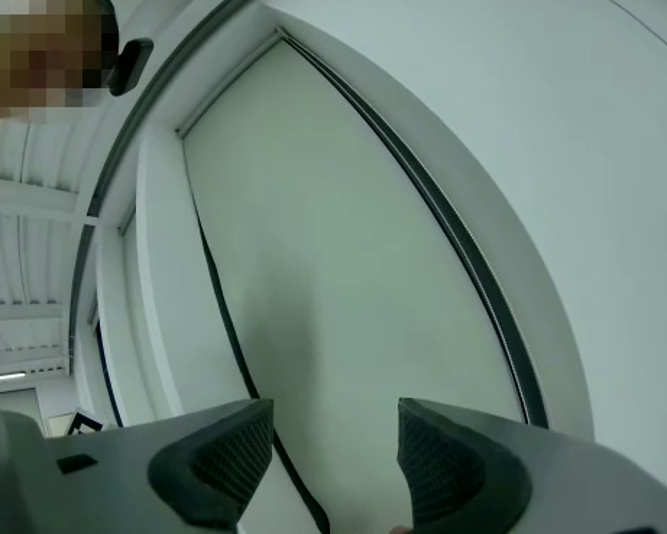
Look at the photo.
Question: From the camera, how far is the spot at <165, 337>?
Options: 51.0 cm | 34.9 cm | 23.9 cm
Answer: 51.0 cm

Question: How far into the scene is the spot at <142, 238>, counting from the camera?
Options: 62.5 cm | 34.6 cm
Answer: 62.5 cm

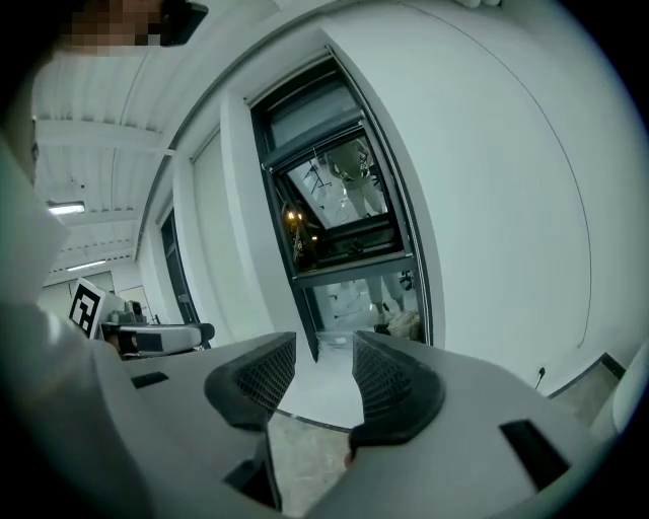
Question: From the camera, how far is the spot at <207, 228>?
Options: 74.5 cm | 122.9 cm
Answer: 122.9 cm

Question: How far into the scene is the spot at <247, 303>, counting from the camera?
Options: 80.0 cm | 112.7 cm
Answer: 112.7 cm

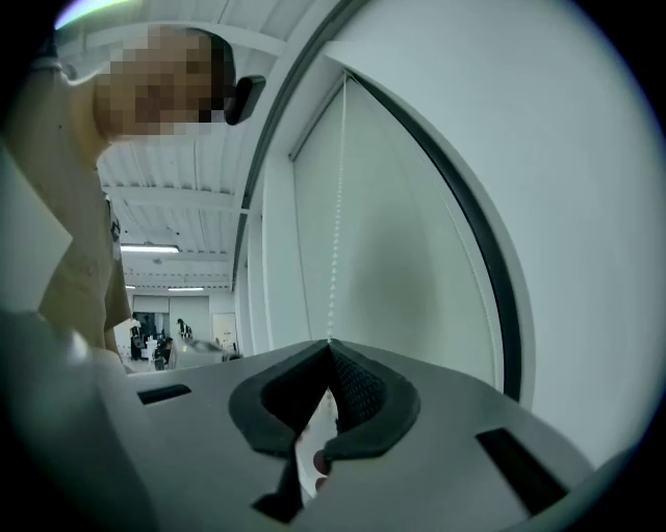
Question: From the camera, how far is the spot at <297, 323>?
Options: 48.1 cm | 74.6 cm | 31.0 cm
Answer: 74.6 cm

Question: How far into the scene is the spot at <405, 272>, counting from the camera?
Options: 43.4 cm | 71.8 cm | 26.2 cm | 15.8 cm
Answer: 43.4 cm

